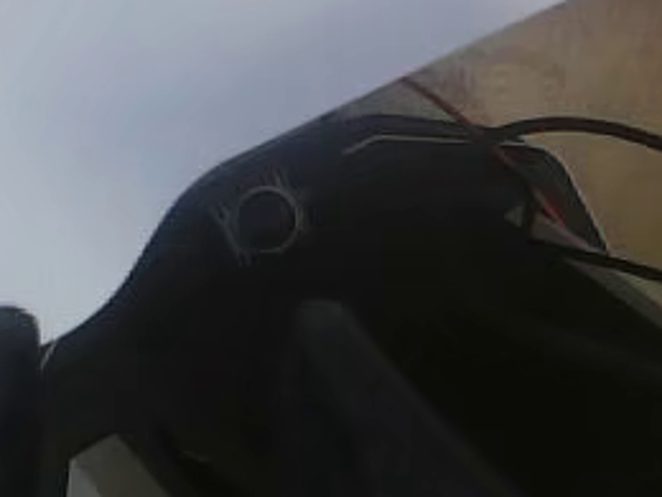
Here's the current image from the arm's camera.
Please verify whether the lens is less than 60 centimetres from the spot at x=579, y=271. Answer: Nope.
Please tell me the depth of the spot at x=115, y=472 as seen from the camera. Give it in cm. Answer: 97.9 centimetres.
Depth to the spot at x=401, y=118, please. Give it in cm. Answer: 111.8 centimetres.
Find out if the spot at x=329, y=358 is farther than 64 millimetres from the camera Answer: Yep.
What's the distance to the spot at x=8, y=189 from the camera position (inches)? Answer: 13.9 inches.
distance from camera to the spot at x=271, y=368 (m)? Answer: 0.933 metres.
